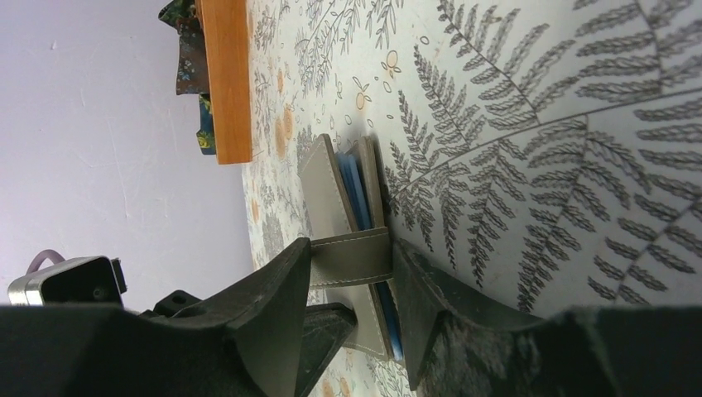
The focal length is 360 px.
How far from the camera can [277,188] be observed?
375 millimetres

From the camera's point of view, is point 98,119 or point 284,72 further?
point 98,119

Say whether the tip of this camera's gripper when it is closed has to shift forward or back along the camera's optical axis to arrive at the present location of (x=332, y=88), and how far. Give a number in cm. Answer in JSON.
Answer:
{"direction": "forward", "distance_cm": 5.1}

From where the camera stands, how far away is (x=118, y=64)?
624 millimetres

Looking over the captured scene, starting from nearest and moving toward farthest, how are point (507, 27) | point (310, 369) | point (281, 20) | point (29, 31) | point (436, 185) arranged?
point (507, 27) → point (436, 185) → point (310, 369) → point (281, 20) → point (29, 31)

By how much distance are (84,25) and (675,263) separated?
80.1cm

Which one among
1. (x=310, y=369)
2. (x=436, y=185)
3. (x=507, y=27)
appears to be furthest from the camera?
(x=310, y=369)

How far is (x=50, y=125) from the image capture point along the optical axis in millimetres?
598

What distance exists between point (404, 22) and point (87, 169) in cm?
70.2

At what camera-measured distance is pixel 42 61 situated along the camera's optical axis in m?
0.58

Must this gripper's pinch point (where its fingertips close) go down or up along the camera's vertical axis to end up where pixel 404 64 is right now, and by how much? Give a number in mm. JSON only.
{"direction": "up", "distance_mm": 69}

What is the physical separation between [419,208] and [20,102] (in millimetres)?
739

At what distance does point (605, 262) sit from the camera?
0.07 meters

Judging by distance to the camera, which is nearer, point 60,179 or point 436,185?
point 436,185

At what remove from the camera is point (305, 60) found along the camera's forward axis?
237 millimetres

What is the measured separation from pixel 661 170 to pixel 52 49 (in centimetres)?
79.9

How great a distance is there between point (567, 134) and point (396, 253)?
0.249 feet

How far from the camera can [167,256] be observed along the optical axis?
70.2 cm

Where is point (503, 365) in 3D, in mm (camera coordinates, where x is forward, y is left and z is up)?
(48, -20, -22)

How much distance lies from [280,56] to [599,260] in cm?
28.4

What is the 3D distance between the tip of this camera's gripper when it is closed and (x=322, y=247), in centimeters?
1.3

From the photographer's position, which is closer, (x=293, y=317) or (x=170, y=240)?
(x=293, y=317)

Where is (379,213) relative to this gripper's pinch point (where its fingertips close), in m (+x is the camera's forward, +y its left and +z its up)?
(0.009, -0.012, 0.013)

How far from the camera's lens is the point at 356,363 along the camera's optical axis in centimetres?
22.5

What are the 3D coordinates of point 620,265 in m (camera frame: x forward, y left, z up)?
(0.071, -0.053, -0.013)

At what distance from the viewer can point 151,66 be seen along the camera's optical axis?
2.113 ft

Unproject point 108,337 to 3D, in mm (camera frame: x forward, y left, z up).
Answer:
(33, 23, -12)
